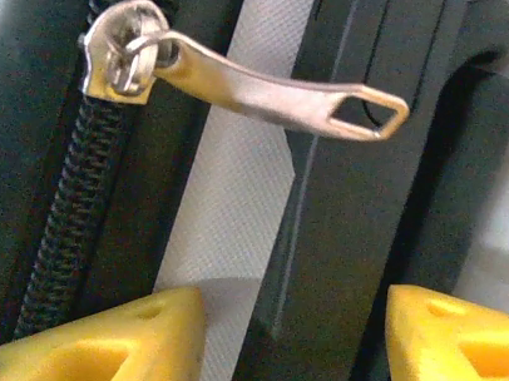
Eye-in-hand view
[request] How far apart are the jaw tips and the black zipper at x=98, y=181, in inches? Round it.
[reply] 2 in
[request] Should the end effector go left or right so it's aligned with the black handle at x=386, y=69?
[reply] Right
